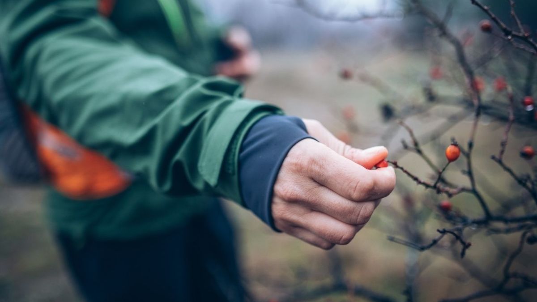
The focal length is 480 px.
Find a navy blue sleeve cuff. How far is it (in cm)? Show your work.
Pixel: (266, 160)
Opposite edges: (250, 210), (281, 115)
Apparent size = √((281 − 250)² + (210 − 115)²) = 100 px
Real size ≈ 8.5 cm
Depth = focal length × real size ÷ apparent size = 480 × 8.5 ÷ 100 = 40.8 cm
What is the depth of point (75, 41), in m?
0.545
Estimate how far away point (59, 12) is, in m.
0.559
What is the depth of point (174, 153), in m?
0.453
